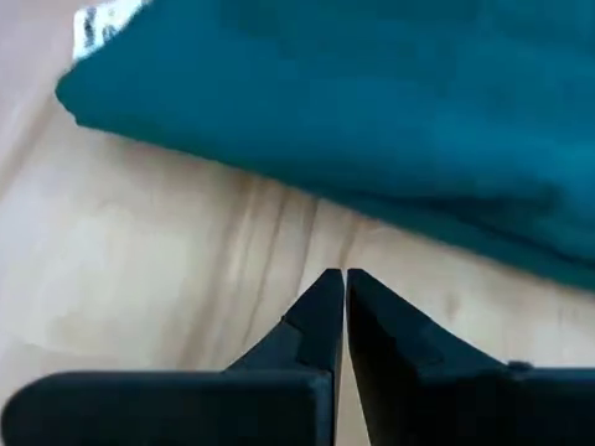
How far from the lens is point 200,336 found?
13.6 centimetres

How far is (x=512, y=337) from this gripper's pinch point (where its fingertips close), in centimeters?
6.1

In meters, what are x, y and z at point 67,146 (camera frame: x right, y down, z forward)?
(-0.099, -0.033, 0.178)

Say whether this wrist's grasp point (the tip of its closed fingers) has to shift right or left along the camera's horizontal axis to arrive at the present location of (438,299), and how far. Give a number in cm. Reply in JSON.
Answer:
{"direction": "right", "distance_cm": 3.3}

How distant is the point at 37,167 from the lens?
6.84 inches

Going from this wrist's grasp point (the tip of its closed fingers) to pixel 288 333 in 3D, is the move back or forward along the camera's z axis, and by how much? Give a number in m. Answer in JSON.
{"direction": "back", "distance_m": 0.040}

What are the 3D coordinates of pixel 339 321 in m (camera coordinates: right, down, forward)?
(0.008, 0.018, 0.074)

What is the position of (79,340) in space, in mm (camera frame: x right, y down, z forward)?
(-74, 40, 139)

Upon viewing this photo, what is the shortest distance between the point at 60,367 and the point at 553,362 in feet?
0.53

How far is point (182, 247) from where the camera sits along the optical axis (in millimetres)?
153

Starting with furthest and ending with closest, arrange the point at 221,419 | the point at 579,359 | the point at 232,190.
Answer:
the point at 232,190, the point at 579,359, the point at 221,419

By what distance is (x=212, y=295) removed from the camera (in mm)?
142

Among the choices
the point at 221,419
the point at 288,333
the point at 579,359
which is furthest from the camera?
the point at 579,359

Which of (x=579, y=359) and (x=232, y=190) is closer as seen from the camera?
(x=579, y=359)

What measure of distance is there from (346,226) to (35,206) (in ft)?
0.41

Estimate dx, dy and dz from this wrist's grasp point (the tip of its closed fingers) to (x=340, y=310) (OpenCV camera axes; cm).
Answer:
(-0.7, -0.2, -3.0)

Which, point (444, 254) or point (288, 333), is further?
point (444, 254)

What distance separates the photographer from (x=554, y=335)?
0.416 feet

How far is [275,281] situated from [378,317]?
73 mm

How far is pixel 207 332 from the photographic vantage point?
0.448ft

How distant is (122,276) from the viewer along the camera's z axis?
14.9 centimetres

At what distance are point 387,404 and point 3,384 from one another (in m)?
0.13

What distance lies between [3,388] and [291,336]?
12.1 cm

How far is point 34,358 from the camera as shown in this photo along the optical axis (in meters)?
0.14

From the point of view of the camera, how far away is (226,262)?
0.487 feet

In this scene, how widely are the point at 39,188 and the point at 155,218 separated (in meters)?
0.05

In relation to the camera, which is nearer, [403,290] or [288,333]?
[288,333]
